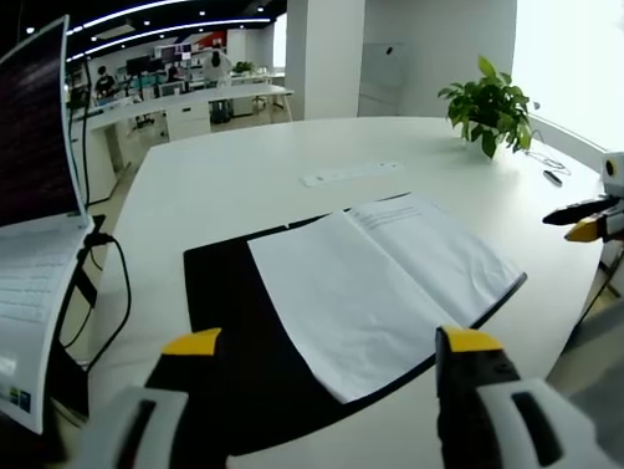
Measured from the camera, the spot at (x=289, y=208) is 0.50 m away.
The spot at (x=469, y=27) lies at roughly 1.68 m from the camera.
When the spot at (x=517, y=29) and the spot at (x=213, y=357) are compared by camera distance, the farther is the spot at (x=517, y=29).
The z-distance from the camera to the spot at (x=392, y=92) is 2.95 m.
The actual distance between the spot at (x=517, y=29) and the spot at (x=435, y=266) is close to 2.71 m.
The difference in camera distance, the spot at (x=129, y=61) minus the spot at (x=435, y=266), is 3.16 m.
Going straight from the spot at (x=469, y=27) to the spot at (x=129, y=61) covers 5.92 m.
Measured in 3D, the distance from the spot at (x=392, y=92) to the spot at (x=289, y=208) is 3.22 m.
